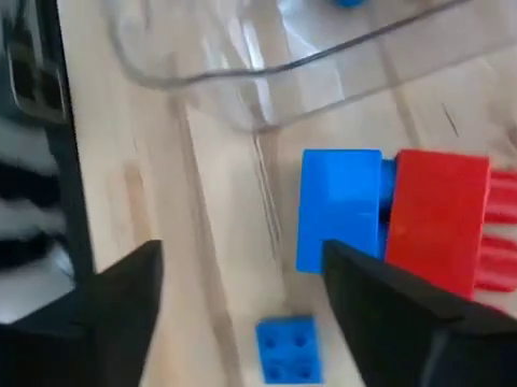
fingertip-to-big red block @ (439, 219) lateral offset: 9.4 cm right
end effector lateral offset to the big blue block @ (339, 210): 5.3 cm right
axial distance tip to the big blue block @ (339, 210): 6.6 cm
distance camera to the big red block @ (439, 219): 16.0 cm
